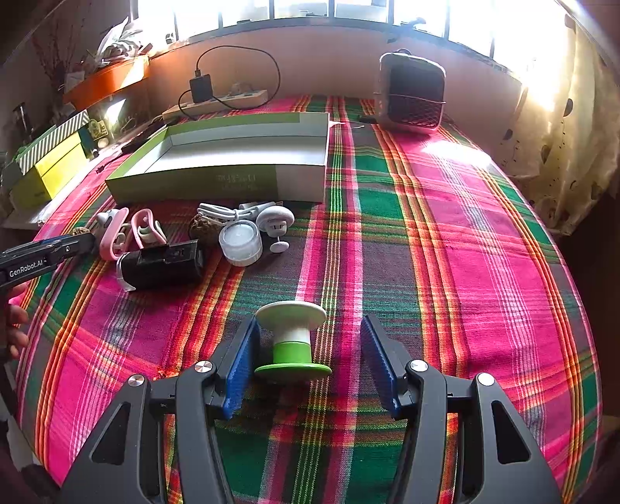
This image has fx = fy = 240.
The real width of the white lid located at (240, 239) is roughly 2.6 centimeters.
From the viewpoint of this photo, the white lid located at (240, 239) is 14.7 centimeters away.
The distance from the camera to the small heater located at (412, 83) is 25.3 centimeters.
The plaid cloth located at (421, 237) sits 17.0 centimeters from the camera.
